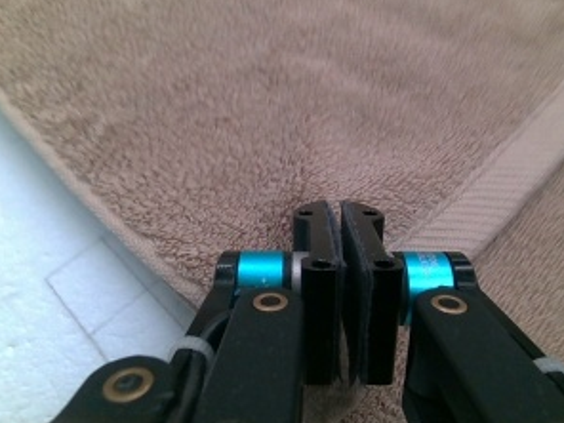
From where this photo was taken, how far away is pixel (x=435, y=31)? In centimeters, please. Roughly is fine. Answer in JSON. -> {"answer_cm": 20}
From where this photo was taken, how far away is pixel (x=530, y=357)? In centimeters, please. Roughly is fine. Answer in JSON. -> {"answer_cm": 6}
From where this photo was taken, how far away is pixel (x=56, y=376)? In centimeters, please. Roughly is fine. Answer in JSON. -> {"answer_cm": 11}
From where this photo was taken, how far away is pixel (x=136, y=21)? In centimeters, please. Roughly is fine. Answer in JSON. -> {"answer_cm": 17}
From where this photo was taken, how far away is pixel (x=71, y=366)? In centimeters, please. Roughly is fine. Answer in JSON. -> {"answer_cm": 11}
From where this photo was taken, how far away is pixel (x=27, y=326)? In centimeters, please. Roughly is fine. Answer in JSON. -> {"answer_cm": 12}
